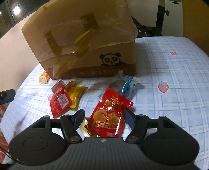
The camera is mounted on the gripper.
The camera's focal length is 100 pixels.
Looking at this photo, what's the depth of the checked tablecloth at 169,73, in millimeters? About 196 millimeters
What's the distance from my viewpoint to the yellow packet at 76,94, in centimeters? About 21.9 centimeters
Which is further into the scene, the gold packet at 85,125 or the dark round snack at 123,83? The dark round snack
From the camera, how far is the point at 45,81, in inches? About 12.5 inches
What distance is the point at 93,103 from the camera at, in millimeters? About 204 millimeters
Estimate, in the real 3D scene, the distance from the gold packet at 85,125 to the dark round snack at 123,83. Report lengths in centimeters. About 10.3 centimeters
